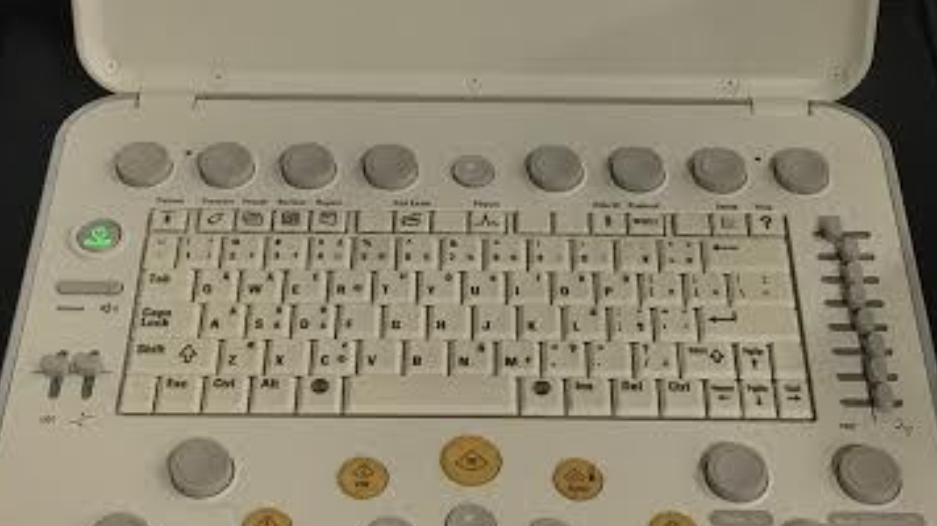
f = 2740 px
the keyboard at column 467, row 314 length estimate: 245 millimetres
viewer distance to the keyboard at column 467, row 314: 1013 millimetres
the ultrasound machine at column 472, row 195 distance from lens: 1053 millimetres
